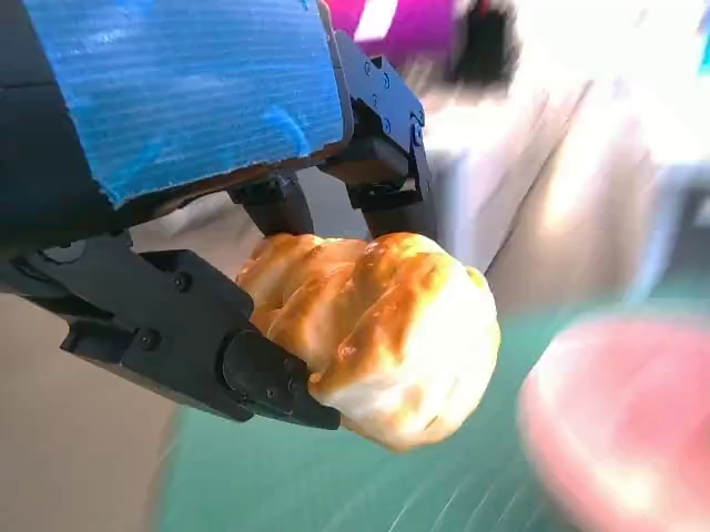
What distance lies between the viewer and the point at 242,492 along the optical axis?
0.319 metres

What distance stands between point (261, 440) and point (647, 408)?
11.59 inches

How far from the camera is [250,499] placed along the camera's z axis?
0.314 meters

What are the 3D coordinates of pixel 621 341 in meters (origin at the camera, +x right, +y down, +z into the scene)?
(0.197, 0.054, 0.317)

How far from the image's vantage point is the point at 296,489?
319 millimetres

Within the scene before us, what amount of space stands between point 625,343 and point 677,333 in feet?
0.111

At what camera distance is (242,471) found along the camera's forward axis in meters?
0.335

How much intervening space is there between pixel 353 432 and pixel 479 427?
10.5cm

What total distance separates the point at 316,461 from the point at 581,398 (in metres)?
0.203

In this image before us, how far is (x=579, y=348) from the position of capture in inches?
12.43

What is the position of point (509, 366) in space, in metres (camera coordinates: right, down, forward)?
(0.153, 0.096, 0.426)

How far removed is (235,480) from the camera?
328 millimetres

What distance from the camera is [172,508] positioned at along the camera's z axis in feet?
1.017

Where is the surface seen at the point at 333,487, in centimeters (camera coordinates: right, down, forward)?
(-1.5, 16.0, 31.8)

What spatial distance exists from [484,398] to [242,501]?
219 mm

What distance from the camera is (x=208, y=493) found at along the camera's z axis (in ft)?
1.048

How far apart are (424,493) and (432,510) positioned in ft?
0.044

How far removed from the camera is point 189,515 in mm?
304
